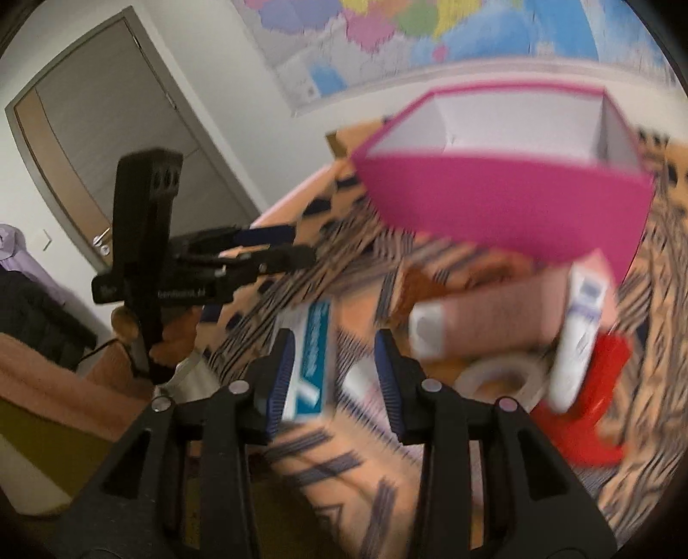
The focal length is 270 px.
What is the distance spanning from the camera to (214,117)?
1.119 m

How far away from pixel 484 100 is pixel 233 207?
54.34 inches

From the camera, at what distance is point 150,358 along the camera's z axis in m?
0.182

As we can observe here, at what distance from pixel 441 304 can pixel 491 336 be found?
4.5 cm

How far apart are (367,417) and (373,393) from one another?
34 millimetres

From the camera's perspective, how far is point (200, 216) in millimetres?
1297

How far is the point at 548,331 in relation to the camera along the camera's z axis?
0.429ft

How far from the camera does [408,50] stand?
0.339m

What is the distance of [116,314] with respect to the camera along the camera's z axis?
0.139 metres

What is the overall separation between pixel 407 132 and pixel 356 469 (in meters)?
0.385

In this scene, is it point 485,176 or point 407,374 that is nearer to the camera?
point 407,374

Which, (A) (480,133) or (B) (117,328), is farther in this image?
(A) (480,133)

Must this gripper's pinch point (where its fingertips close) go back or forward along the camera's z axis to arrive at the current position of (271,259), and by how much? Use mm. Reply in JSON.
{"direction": "forward", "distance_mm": 42}

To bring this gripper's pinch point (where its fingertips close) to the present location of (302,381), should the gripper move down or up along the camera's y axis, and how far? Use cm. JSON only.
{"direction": "down", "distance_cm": 5.3}

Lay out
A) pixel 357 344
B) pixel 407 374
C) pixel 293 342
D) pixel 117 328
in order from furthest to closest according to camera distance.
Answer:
pixel 357 344 > pixel 117 328 > pixel 293 342 > pixel 407 374

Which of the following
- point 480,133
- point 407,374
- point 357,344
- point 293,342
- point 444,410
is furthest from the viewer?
point 480,133

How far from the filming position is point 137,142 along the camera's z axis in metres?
0.961

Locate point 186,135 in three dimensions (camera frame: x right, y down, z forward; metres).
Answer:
(-0.784, -0.720, 1.116)

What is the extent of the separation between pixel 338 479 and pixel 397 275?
0.198 m

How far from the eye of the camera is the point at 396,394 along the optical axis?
7.8 centimetres

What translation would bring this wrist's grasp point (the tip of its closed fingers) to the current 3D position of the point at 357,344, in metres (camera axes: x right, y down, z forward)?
(0.020, 0.030, 0.101)

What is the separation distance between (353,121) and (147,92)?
3.922ft

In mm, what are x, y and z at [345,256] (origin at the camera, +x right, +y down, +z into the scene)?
(14, -17, 328)

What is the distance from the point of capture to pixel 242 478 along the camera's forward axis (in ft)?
0.147

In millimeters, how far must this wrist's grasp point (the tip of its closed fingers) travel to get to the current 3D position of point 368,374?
57

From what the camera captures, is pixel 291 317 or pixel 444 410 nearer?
pixel 444 410

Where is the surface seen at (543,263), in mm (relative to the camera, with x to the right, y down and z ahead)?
(189, -6, 184)
